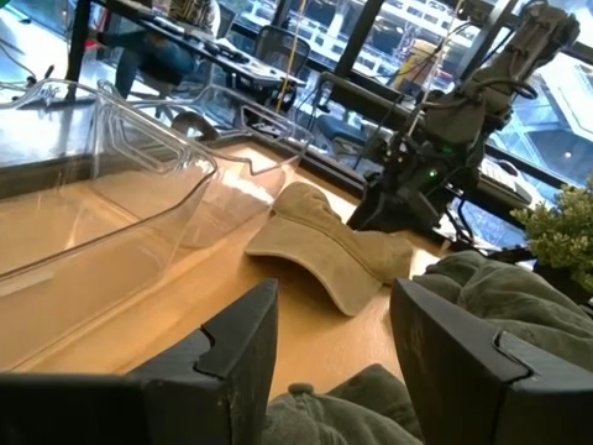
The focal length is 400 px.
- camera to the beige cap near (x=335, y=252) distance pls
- Roughly 42.1 cm.
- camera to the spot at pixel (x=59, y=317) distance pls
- Roughly 26.1 cm.
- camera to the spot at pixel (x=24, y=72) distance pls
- Roughly 285.4 cm.
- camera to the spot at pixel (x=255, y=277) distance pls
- Roughly 39.7 cm.
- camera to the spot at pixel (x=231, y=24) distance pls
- Roughly 324.8 cm.
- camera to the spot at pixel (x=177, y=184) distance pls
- Roughly 36.3 cm.
